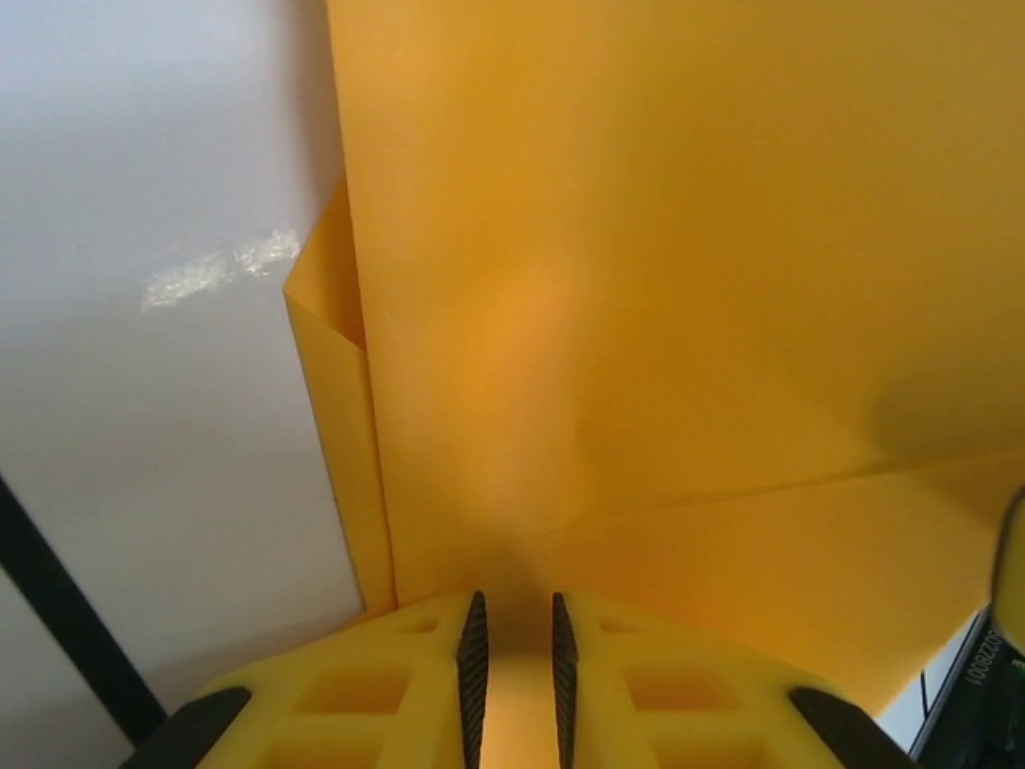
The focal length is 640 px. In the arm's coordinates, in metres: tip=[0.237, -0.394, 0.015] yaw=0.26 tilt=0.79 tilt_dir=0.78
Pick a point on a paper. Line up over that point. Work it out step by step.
Paper: at (673, 289)
Going straight down, the gripper lands at: (512, 615)
Error right in the picture: about 0.025 m
Error up in the picture: about 0.048 m
Picture right, in the arm's axes = (cos(yaw), sin(yaw)) = (cos(0.26), sin(0.26)) = (0.966, 0.257)
Picture up, in the arm's axes = (-sin(yaw), cos(yaw)) = (-0.257, 0.966)
Move = error right * picture right + error up * picture up = 0.025 * (0.966, 0.257) + 0.048 * (-0.257, 0.966) = (0.012, 0.053) m
Goal = tip + move = (0.237, -0.394) + (0.012, 0.053) = (0.249, -0.341) m
Length of the move = sqrt(0.012^2 + 0.053^2) = 0.054 m
Already lined up (within 0.02 m)? 0.054 >= 0.02, so no
